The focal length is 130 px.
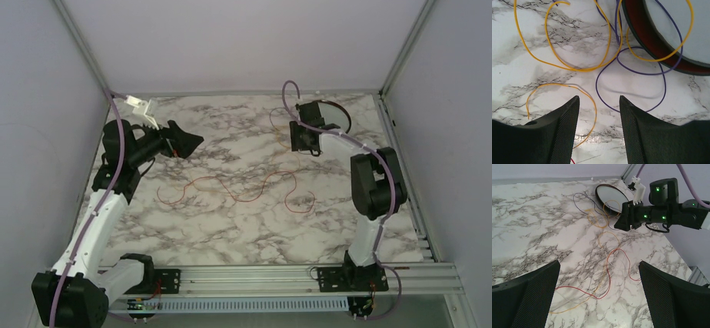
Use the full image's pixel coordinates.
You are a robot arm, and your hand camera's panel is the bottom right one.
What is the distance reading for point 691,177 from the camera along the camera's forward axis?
0.661m

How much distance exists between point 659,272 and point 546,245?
0.390 meters

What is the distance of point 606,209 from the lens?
630mm

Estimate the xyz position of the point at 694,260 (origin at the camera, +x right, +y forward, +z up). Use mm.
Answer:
(557, 782, -81)

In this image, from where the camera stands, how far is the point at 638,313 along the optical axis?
464 mm

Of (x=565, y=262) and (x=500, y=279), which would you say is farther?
(x=565, y=262)

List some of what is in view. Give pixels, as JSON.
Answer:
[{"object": "thin pale strand", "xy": [610, 264]}]

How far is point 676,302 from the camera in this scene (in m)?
0.077

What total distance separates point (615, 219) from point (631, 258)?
8.03 inches

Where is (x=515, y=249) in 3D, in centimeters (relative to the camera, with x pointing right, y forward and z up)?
(-24.4, 37.8, -1.0)

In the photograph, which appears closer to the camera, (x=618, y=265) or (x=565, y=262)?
(x=565, y=262)

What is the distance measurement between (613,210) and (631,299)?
391 mm

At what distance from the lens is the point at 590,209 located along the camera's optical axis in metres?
0.593

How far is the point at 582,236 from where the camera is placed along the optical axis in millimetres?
506

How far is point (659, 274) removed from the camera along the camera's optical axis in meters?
0.100

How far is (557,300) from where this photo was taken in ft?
1.206

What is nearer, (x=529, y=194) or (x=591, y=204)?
(x=529, y=194)

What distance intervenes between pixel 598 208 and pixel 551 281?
536mm
